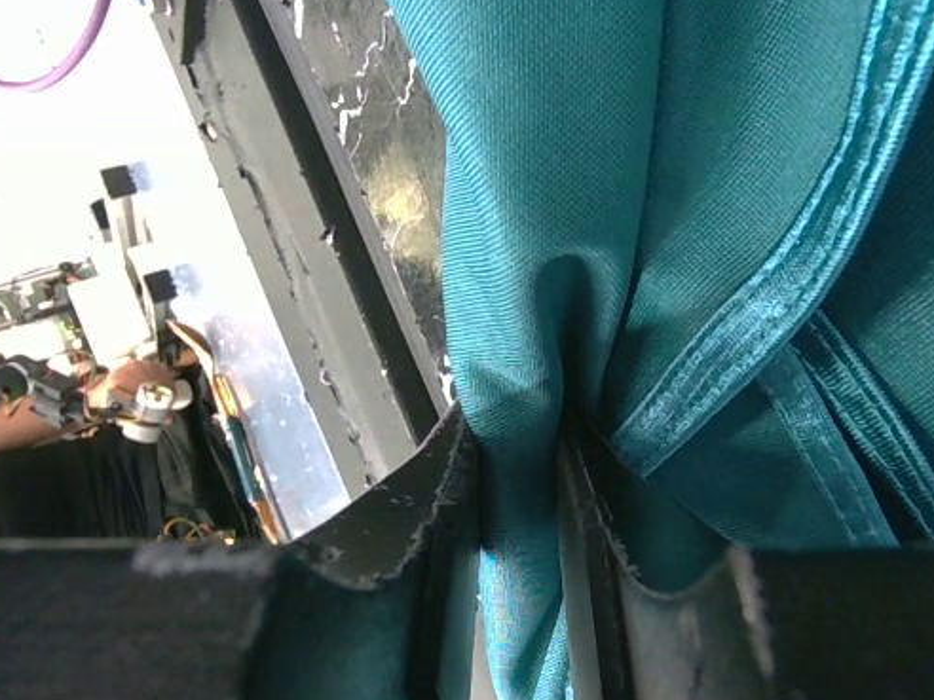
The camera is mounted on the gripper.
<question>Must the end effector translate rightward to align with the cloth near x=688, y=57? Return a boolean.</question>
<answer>true</answer>
